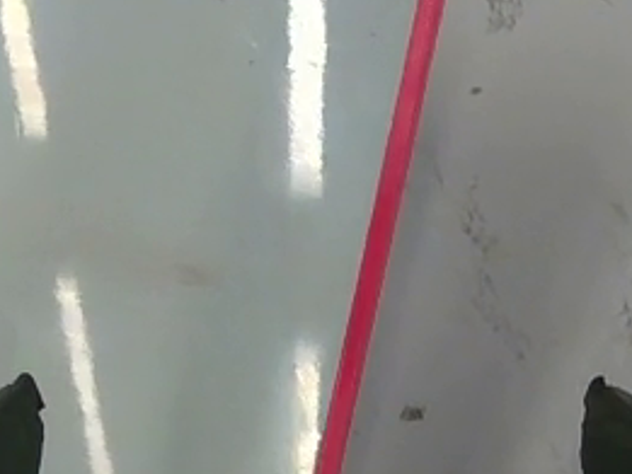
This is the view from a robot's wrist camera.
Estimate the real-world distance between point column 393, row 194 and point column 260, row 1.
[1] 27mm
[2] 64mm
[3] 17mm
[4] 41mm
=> 2
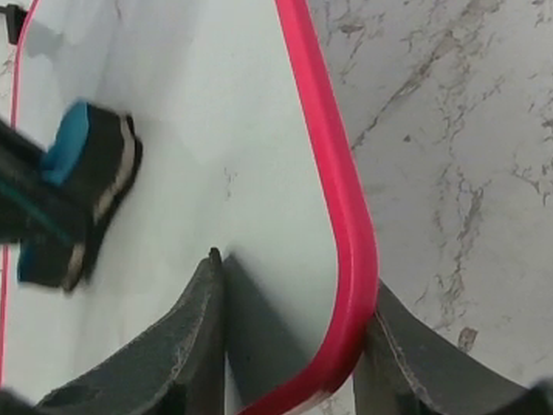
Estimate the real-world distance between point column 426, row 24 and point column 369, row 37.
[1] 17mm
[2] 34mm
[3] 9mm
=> 2
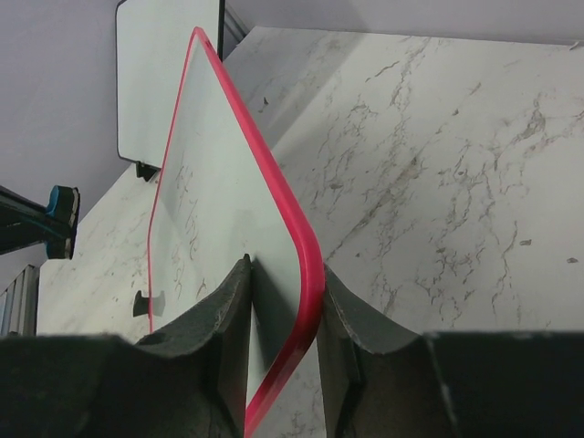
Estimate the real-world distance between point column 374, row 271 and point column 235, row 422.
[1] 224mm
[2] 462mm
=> 1
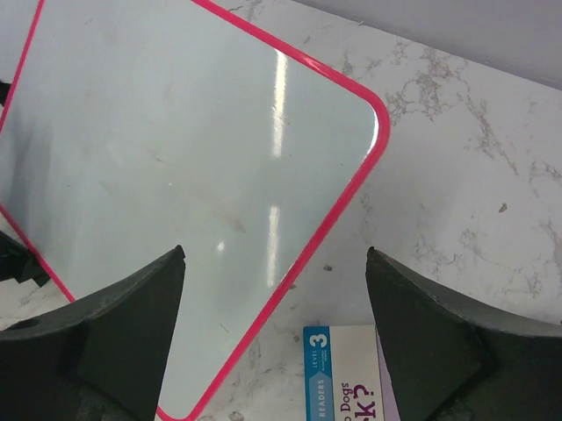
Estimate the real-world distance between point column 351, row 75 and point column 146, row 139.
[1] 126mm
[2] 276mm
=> 2
